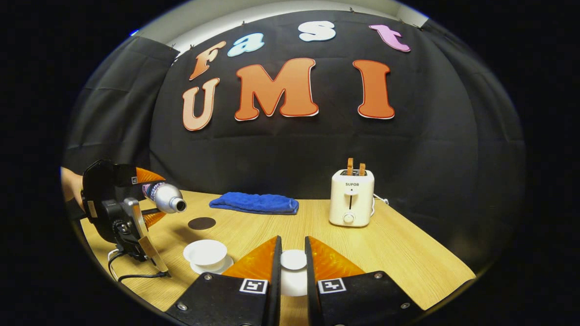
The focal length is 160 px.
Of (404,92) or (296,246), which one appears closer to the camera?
(296,246)

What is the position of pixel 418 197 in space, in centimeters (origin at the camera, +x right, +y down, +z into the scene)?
(54.5, 15.9, 48.2)

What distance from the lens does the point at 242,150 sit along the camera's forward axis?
675 millimetres

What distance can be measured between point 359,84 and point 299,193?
56.6 centimetres

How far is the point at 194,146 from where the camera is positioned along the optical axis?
0.735 m

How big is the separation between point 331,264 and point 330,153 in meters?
0.528

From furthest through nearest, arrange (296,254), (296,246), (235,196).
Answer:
1. (235,196)
2. (296,246)
3. (296,254)

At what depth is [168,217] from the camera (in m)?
0.417

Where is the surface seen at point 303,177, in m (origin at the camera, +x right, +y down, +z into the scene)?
(0.056, 0.068, 0.635)

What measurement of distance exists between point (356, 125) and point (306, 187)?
13.70 inches

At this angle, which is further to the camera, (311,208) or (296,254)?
(311,208)

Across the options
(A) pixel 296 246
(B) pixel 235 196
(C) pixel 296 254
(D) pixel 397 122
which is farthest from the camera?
(B) pixel 235 196

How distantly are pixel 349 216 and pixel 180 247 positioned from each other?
0.450 metres

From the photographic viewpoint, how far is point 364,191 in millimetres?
355

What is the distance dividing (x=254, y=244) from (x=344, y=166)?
17.61 inches

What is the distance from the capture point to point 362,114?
0.510 metres

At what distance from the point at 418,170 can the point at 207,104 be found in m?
1.042

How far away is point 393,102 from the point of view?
0.455 m

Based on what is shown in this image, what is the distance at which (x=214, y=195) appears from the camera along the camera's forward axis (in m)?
0.724

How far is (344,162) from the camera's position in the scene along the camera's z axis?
22.82 inches

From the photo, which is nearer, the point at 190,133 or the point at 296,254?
the point at 296,254

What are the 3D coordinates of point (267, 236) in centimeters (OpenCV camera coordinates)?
(-6.0, 21.9, 37.2)

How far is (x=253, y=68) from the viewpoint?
59.6 cm
